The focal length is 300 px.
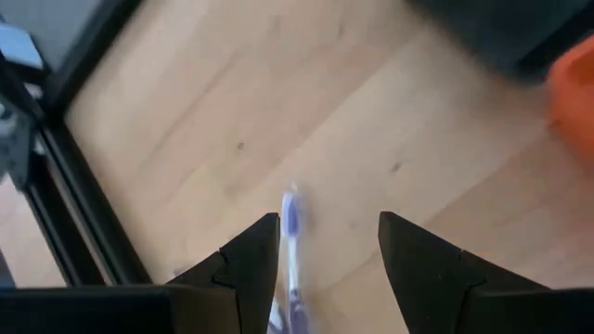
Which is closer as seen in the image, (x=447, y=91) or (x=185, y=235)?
(x=447, y=91)

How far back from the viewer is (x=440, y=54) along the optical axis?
0.182 meters

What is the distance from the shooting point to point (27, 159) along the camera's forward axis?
0.978ft

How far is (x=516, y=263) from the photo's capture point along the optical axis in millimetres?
167

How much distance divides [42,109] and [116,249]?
16.5cm

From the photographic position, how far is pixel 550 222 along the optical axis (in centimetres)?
16.1

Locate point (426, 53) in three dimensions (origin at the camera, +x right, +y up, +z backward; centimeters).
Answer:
(7.8, 7.2, -18.5)

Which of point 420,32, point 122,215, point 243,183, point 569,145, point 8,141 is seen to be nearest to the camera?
point 569,145

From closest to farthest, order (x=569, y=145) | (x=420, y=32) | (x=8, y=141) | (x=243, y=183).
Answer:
(x=569, y=145) → (x=420, y=32) → (x=243, y=183) → (x=8, y=141)

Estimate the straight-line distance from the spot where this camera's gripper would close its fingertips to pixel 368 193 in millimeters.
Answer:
95

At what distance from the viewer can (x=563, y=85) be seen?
0.504 ft

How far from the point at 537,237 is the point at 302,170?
0.144m

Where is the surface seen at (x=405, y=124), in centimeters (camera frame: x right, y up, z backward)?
(6.7, 2.8, -18.9)

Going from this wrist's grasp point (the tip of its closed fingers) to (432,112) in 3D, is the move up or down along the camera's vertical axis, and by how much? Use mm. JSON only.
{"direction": "up", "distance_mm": 54}

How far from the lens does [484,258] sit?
173mm

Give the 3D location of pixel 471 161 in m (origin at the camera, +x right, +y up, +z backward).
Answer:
(0.101, 0.005, -0.176)

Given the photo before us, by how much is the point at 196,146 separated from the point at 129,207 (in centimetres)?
9.4

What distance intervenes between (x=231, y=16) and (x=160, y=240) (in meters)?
0.198

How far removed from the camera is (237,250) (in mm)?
75

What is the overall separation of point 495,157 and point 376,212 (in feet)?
0.248

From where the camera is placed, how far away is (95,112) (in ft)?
0.966

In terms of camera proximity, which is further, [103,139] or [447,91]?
[103,139]

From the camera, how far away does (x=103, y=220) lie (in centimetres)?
27.2

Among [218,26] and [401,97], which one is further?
[218,26]

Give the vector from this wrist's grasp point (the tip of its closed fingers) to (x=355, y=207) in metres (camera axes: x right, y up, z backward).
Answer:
(0.028, -0.006, -0.091)

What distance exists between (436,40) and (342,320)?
19.1 cm

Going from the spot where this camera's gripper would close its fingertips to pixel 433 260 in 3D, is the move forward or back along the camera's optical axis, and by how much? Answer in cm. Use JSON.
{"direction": "back", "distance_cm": 4.0}
